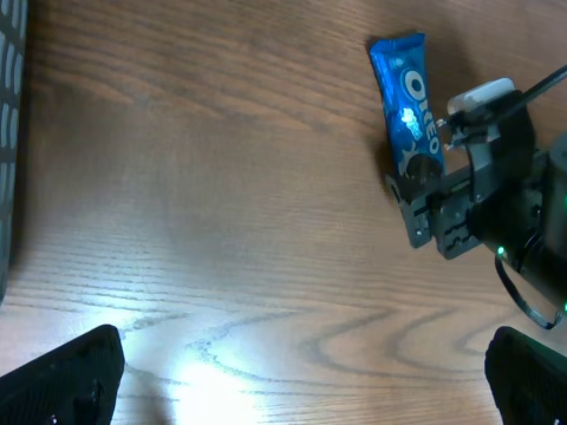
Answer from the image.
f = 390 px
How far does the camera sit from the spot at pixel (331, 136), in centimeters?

around 38.0 cm

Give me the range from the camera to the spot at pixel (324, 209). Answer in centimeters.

around 38.5 cm

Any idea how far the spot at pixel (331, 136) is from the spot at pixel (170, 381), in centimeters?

around 27.9 cm

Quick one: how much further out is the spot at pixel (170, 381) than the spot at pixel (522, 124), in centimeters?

around 9.1 cm

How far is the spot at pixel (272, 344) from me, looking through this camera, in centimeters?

around 38.3 cm

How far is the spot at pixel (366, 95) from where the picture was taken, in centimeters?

around 38.6 cm

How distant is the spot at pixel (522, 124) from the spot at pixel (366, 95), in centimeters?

around 15.8 cm

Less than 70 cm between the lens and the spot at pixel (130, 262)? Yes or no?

yes

